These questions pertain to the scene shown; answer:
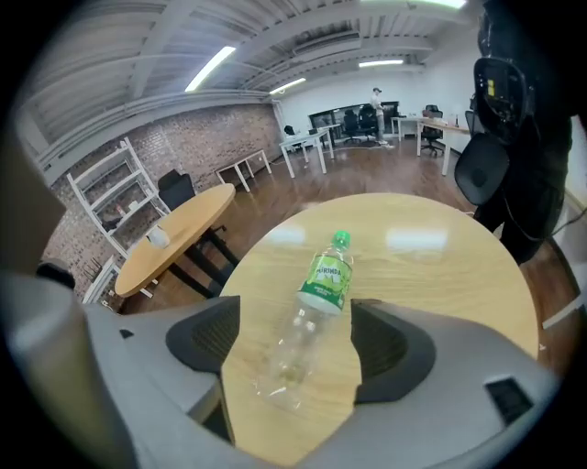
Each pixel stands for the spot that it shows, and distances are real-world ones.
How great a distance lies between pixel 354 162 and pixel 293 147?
148.20 inches

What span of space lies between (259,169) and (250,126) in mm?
1467

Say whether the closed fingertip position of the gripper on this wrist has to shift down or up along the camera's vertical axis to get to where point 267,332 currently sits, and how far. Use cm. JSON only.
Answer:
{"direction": "down", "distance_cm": 9.5}

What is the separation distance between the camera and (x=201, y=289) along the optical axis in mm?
988

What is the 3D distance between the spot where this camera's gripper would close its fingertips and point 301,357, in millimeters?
112

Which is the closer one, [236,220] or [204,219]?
[204,219]

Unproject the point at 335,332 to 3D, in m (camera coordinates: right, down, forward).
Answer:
(0.052, 0.130, 0.153)

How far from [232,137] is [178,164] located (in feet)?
5.746

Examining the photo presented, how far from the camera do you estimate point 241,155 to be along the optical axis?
11.793ft

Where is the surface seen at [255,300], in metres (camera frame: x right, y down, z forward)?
(-0.067, 0.119, 0.219)

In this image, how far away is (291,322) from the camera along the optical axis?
0.177m

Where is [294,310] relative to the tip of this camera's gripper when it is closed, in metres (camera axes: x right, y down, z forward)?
(0.007, 0.065, 0.082)

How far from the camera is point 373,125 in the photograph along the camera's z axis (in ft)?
9.662

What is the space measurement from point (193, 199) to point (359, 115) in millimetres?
4532

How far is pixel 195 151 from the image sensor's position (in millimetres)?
2433

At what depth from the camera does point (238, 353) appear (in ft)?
0.514

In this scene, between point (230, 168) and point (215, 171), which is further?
point (230, 168)

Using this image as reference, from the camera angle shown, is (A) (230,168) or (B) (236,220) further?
(A) (230,168)

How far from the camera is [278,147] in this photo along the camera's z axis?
201.70 inches

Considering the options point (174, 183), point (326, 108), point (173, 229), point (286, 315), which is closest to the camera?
point (286, 315)

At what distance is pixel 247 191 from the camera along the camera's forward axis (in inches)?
119.70

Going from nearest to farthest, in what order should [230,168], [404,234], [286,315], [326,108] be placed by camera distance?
[286,315], [404,234], [230,168], [326,108]

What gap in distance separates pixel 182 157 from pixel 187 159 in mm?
133

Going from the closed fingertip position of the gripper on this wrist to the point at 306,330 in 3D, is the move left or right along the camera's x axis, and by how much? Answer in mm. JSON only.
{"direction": "right", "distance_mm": 23}

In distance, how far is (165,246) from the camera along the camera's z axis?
0.450 meters

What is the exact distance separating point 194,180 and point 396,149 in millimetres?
4687

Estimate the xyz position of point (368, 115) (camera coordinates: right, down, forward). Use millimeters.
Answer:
(1995, -3147, 2856)
